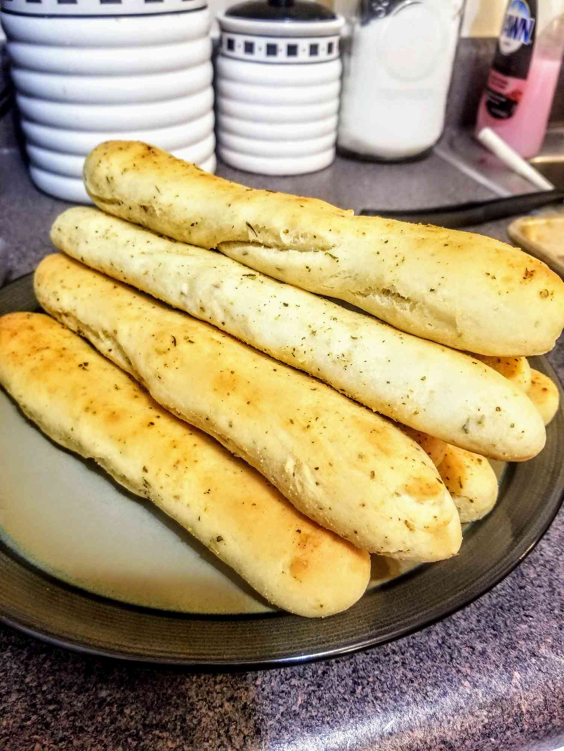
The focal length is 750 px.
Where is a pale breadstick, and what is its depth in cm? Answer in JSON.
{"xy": [318, 335], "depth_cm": 29.0}
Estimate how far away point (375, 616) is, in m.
0.265
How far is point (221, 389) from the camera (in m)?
0.292
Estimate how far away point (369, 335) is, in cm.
28.6
